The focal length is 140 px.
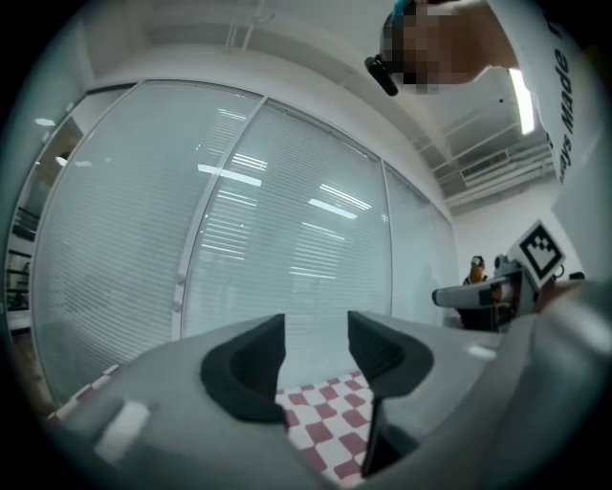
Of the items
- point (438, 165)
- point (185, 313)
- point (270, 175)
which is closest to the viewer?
point (185, 313)

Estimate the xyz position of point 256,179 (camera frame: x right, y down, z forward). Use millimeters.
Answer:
(-278, -323, 656)

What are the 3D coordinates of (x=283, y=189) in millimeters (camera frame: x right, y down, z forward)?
(-151, -282, 714)

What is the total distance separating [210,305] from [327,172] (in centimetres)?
95.7

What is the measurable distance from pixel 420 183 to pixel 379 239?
148.7cm

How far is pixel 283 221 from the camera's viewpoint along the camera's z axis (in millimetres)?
677

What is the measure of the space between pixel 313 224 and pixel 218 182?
506 mm

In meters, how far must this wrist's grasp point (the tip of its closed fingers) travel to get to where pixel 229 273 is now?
0.538

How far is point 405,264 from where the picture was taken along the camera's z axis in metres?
1.076

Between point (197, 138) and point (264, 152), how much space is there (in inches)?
14.95

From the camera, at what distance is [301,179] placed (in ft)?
2.564

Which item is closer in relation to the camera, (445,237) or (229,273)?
(229,273)

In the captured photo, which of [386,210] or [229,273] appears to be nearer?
[229,273]

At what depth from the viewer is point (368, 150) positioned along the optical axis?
3.921ft

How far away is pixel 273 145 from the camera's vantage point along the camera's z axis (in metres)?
0.744

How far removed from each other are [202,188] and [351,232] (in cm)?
81.6

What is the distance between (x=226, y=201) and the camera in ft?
1.865

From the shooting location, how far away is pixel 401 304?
956 mm

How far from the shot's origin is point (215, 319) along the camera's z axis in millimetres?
458

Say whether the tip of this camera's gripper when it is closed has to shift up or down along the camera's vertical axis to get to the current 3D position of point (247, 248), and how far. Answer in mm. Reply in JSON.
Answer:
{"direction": "up", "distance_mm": 36}

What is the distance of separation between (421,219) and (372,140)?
1038 mm

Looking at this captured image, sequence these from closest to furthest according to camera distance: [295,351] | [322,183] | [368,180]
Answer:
[295,351]
[322,183]
[368,180]

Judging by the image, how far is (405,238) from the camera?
1.153m

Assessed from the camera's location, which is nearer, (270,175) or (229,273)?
(229,273)

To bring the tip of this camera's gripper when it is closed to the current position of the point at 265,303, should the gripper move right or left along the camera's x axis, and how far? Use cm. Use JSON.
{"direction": "left", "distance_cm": 20.6}

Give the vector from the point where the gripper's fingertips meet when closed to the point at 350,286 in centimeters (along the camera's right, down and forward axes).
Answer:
(20.2, 18.3, 66.3)

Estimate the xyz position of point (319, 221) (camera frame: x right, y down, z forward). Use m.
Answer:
(0.039, -0.123, 0.773)
